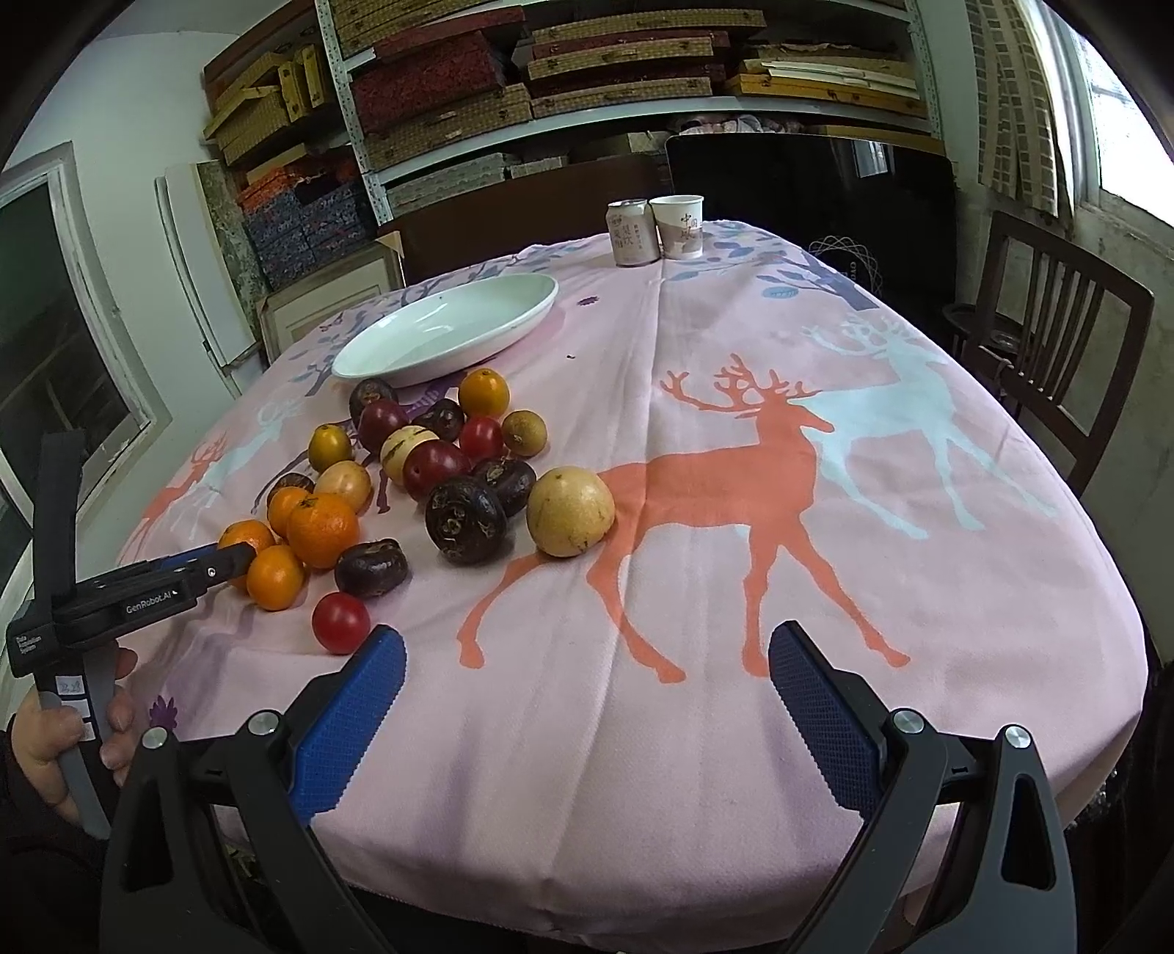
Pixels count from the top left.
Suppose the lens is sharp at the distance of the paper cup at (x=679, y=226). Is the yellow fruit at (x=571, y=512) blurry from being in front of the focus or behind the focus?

In front of the focus

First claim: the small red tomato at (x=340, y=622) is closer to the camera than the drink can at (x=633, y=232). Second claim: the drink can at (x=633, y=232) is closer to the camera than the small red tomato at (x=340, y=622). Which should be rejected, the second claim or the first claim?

The second claim

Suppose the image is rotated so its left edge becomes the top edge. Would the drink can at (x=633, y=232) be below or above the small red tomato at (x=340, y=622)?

Below

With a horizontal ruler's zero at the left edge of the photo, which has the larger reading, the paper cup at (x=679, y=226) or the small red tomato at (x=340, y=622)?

The paper cup

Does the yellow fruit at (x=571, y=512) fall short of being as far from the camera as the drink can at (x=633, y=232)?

Yes

